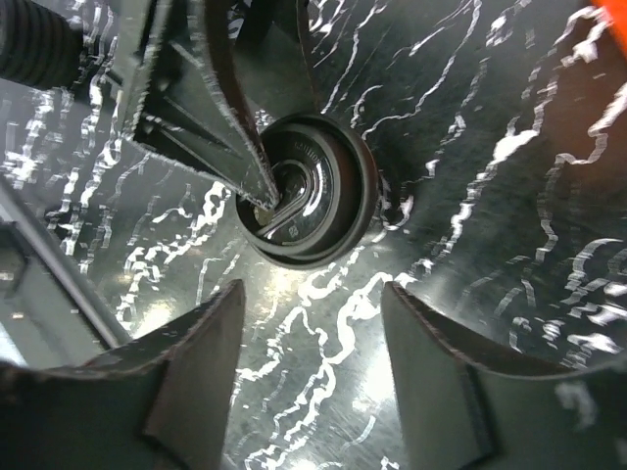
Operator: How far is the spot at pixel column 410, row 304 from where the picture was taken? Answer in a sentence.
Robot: I'd estimate 11.5 centimeters.
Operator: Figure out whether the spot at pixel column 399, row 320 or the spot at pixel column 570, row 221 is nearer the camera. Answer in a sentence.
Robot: I'd say the spot at pixel column 399, row 320.
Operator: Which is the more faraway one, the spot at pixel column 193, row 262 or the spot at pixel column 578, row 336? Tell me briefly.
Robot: The spot at pixel column 193, row 262, I'd say.
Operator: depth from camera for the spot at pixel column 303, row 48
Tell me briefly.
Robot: Roughly 21.3 centimeters.
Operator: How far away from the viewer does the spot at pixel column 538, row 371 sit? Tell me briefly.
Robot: Roughly 6.5 centimeters from the viewpoint.
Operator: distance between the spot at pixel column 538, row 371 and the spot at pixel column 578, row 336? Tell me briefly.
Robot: Just about 22.1 centimeters.
